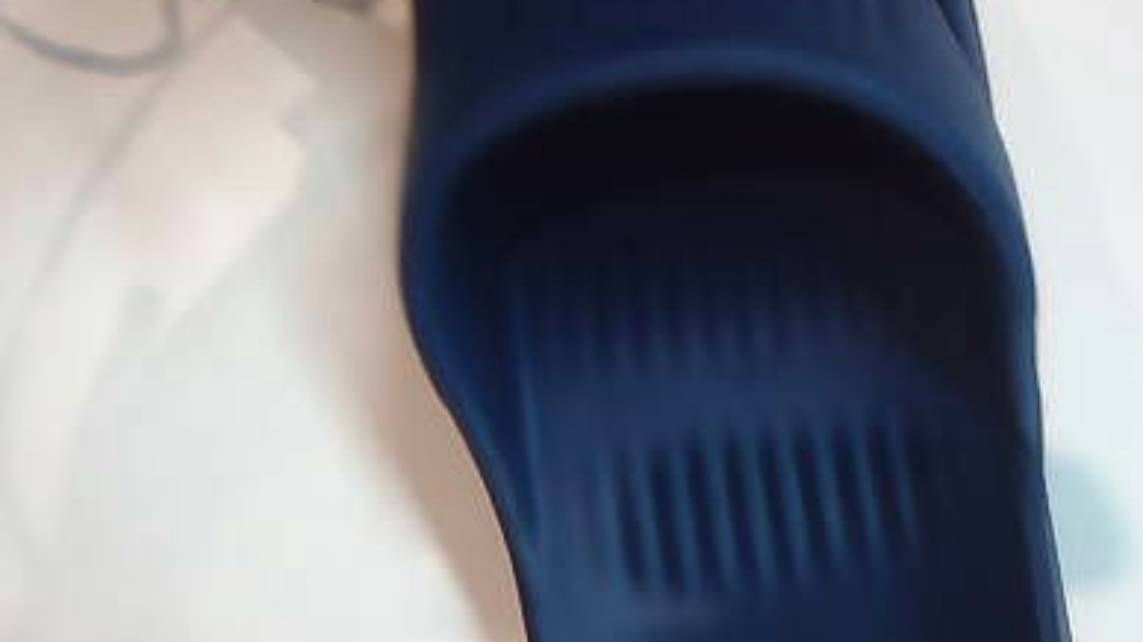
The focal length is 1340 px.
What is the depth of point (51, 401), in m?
0.309
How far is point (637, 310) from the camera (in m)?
0.259
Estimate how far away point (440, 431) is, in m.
0.289
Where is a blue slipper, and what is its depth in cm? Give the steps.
Position in the image: (723, 272)
Opposite edges: (475, 457), (1031, 327)
Span in the image = sqrt((1031 - 475)^2 + (457 - 327)^2) = 571 px
Real span ≈ 10.3 cm
Depth = focal length * real span / span in the image = 1340 * 10.3 / 571 = 24.2 cm
